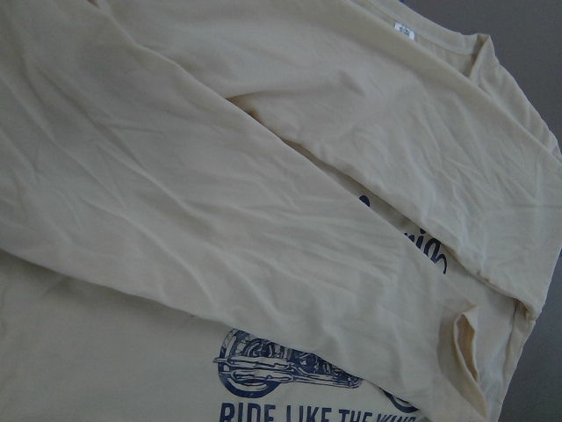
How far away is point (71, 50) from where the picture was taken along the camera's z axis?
199mm

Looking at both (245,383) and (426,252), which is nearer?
(245,383)

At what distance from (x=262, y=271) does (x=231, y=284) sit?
23mm

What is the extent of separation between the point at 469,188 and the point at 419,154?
0.206ft

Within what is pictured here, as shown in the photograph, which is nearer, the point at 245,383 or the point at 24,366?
the point at 24,366

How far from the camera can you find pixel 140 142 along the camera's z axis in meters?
0.217

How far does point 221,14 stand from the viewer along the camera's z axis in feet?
0.779

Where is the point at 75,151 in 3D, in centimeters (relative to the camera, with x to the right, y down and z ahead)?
(-10.2, -3.0, 20.2)

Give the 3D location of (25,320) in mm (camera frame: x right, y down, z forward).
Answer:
(-122, 51, 194)

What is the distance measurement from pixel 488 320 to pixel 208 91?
30.2cm

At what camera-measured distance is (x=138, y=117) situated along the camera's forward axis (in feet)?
0.705

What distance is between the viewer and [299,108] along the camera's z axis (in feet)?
0.852

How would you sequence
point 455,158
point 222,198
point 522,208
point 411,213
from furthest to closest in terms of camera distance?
point 522,208 → point 455,158 → point 411,213 → point 222,198

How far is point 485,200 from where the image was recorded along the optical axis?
35.0cm

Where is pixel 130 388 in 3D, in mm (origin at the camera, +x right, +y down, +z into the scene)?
(-80, 92, 216)

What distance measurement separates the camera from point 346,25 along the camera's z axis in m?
0.278

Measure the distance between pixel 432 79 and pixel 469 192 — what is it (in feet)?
0.318

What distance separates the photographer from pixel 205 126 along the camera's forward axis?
231mm

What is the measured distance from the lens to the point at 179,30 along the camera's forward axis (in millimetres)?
226

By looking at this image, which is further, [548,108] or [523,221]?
[548,108]

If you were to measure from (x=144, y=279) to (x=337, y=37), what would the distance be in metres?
0.200

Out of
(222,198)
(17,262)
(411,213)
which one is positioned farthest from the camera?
(411,213)

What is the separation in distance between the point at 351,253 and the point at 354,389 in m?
0.094
